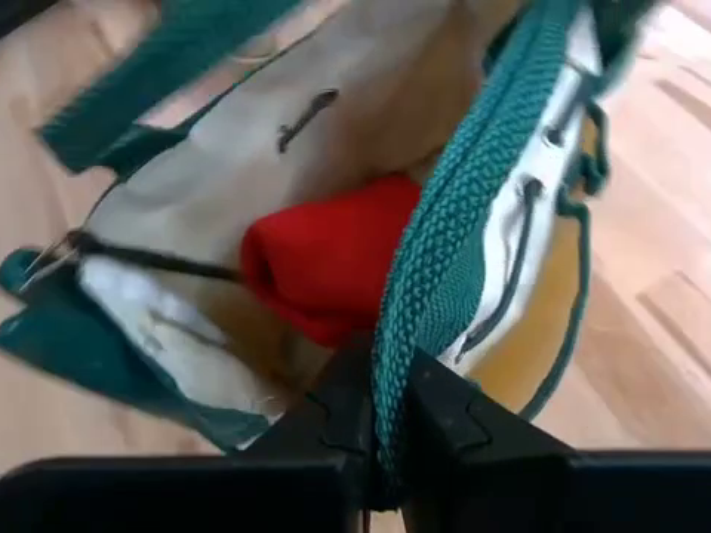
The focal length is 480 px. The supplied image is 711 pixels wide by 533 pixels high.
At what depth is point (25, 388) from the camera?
0.976 ft

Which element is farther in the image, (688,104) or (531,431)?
(688,104)

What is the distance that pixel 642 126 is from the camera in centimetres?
26.6

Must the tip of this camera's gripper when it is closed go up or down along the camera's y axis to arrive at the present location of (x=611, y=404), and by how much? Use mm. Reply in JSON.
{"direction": "down", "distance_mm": 45}

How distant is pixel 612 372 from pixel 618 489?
8.66 inches

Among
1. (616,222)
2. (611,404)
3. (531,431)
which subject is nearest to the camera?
(531,431)

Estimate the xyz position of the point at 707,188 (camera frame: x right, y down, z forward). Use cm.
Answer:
(17.8, -3.9, 24.7)

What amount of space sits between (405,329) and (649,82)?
0.270 metres

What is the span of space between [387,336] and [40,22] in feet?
1.680

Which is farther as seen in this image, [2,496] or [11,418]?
[11,418]

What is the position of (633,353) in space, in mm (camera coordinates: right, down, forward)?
(131, 41, 229)

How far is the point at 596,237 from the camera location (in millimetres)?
251

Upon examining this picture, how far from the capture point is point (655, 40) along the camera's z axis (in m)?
0.282

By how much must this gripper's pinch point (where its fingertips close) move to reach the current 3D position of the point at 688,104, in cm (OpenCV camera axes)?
(17.4, -10.7, 15.5)

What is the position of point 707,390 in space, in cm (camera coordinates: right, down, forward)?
(15.7, 5.5, 21.8)

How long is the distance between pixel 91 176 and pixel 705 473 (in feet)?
1.279

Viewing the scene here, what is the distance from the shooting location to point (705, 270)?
23.5cm

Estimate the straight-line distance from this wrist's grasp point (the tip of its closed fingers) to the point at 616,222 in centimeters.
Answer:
19.6

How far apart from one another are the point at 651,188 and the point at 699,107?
56 mm

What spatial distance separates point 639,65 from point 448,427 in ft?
0.969

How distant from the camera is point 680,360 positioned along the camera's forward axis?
0.224 m

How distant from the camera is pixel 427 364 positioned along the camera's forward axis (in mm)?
85

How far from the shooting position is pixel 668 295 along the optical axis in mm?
235

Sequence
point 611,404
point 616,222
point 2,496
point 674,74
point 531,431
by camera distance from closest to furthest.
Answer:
point 2,496 → point 531,431 → point 611,404 → point 616,222 → point 674,74

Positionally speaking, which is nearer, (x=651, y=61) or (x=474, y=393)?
(x=474, y=393)

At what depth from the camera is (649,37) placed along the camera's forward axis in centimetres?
28.3

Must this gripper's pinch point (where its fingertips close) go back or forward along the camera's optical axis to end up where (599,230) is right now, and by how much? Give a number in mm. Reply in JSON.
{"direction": "forward", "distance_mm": 142}
